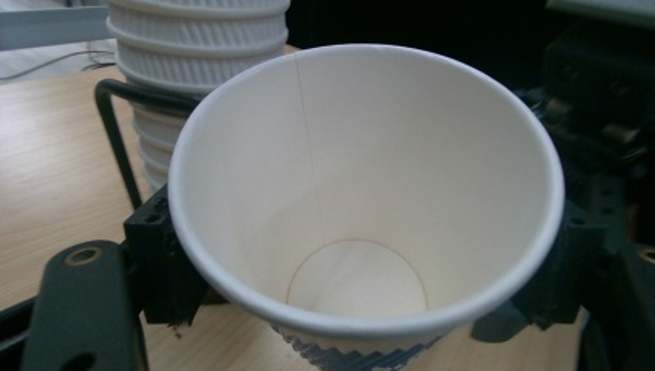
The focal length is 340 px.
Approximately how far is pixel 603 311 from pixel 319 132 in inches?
3.09

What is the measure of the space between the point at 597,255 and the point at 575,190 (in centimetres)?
7.9

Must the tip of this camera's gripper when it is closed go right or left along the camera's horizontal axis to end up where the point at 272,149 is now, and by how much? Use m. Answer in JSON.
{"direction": "left", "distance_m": 0.026}

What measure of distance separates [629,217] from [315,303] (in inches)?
4.93

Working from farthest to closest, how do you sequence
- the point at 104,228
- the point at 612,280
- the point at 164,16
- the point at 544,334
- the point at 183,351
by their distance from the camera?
the point at 104,228, the point at 544,334, the point at 183,351, the point at 164,16, the point at 612,280

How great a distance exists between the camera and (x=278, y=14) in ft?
0.478

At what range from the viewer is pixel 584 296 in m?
0.074

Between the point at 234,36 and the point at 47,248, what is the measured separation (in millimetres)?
203

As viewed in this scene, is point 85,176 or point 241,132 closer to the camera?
point 241,132

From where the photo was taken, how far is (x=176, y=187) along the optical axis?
64mm

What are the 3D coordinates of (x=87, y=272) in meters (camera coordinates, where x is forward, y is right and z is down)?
(0.064, -0.046, 0.017)

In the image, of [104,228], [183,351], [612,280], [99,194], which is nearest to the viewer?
[612,280]

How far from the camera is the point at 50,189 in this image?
0.267 meters

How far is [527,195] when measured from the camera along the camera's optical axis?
6.6 cm

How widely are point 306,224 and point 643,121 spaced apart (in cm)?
13.8

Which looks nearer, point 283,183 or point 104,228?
point 283,183

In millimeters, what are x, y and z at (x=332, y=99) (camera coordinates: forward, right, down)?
(94, 2, -24)

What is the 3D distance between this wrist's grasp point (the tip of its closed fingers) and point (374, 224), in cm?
1.7

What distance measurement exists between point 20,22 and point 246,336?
1.872 meters

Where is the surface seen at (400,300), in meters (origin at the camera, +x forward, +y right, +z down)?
(0.115, 0.026, 0.040)

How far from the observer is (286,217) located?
109 mm

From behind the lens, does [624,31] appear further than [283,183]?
Yes

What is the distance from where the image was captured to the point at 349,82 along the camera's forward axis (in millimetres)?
91

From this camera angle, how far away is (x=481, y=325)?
0.109 m

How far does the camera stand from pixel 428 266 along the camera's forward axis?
10.9 centimetres

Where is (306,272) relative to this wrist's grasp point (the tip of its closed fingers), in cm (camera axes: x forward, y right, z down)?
(1.6, -1.8, 2.7)

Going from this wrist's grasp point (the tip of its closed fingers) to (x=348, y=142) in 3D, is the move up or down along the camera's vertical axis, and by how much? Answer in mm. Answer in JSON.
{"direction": "up", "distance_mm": 19}
